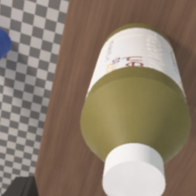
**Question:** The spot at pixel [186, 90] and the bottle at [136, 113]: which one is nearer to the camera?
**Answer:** The bottle at [136, 113].

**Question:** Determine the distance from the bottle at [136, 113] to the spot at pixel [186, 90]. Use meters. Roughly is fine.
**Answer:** 0.15 meters.

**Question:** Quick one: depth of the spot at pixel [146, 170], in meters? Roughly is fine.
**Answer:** 0.13 meters.

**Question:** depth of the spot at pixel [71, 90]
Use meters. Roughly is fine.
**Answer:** 0.30 meters.

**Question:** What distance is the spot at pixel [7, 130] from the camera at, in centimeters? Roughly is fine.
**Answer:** 115 centimeters.

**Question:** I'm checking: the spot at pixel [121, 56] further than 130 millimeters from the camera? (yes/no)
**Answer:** Yes.

